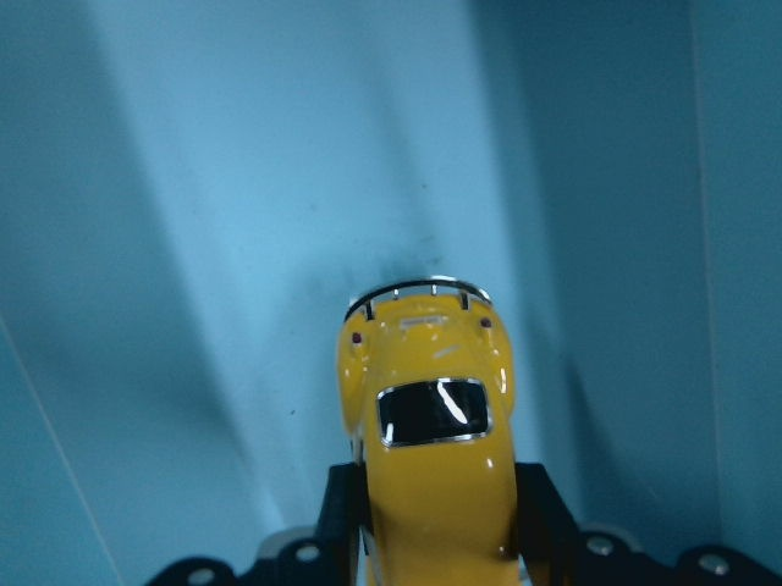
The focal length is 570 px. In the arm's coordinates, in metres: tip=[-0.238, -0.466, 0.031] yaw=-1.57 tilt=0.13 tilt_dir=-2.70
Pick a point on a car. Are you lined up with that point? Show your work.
Car: pixel (428, 451)
Going straight down, the gripper lands at: (435, 497)
Offset right in the image: about -0.004 m
Offset up in the image: about 0.026 m
Image right, in the arm's axes = (cos(yaw), sin(yaw)) = (cos(-1.57), sin(-1.57)) = (0.001, -1.000)
Image up, in the arm's axes = (-sin(yaw), cos(yaw)) = (1.000, 0.001)
Move = offset right * image right + offset up * image up = -0.004 * (0.001, -1.000) + 0.026 * (1.000, 0.001) = (0.026, 0.004) m
Goal = tip + move = (-0.238, -0.466) + (0.026, 0.004) = (-0.212, -0.462) m
Distance to move = sqrt(0.026^2 + 0.004^2) = 0.026 m
Lined up (within 0.02 m)? 0.026 >= 0.02, so no
